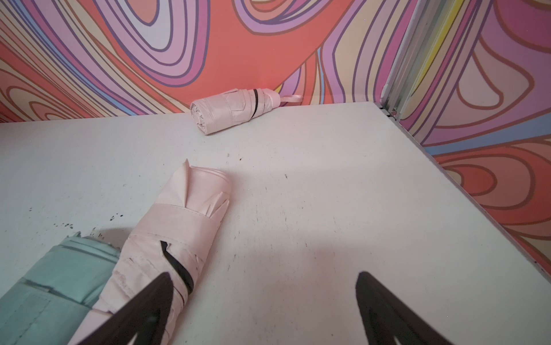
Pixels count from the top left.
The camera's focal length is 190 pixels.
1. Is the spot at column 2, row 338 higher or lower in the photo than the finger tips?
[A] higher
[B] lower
B
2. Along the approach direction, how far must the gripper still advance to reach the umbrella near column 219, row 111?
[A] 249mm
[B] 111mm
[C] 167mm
A
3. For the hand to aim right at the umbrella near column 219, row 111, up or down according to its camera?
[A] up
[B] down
A
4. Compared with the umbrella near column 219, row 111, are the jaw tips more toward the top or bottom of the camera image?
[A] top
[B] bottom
B
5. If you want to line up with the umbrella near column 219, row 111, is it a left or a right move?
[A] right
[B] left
B
